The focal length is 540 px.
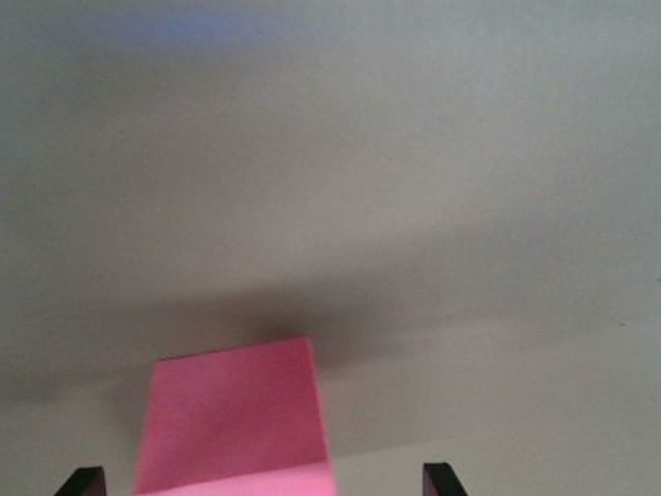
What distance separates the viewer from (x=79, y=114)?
15.1cm

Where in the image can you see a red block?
[236, 482]

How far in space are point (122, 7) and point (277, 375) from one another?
4.86 inches

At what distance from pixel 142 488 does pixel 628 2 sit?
0.199m

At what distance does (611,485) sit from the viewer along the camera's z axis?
0.277m

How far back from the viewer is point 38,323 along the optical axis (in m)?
0.183

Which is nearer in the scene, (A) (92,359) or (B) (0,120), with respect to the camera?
(B) (0,120)

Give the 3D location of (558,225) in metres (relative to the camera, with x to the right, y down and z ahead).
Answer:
(0.080, -0.008, 0.193)

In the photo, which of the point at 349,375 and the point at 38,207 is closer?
the point at 38,207

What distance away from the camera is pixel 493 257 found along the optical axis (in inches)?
7.71

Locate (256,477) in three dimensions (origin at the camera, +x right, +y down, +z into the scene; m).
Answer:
(-0.022, 0.068, 0.154)

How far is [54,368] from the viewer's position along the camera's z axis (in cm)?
19.4

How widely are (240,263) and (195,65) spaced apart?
0.065 m

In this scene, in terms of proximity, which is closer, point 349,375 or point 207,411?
point 207,411

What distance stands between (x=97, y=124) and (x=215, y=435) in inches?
4.01

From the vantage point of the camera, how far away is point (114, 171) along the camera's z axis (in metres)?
0.161

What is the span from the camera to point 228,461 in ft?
0.520

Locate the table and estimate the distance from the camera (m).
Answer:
(521, 217), 0.189 m

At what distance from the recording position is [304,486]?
158mm
